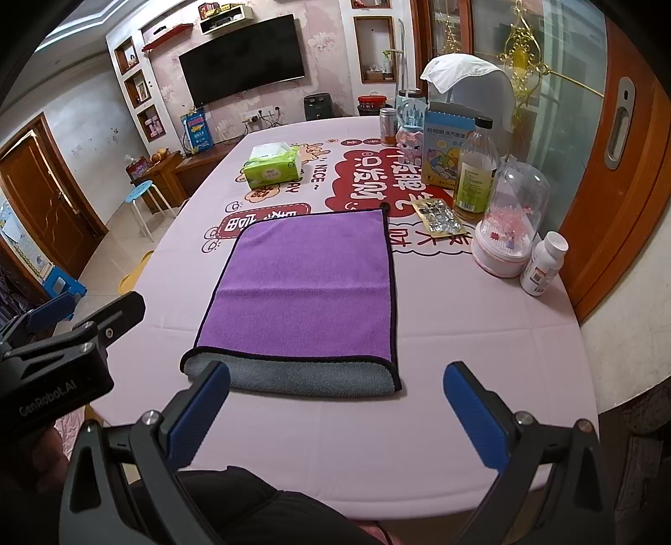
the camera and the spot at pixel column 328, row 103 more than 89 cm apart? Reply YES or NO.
YES
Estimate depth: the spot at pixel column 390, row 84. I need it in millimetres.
About 1568 mm
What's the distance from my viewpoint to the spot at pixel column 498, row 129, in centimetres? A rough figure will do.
About 49 cm
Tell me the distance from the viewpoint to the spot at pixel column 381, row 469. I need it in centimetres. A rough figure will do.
About 23 cm
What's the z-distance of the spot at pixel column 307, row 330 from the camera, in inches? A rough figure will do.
About 14 in
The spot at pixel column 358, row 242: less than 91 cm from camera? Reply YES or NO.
YES
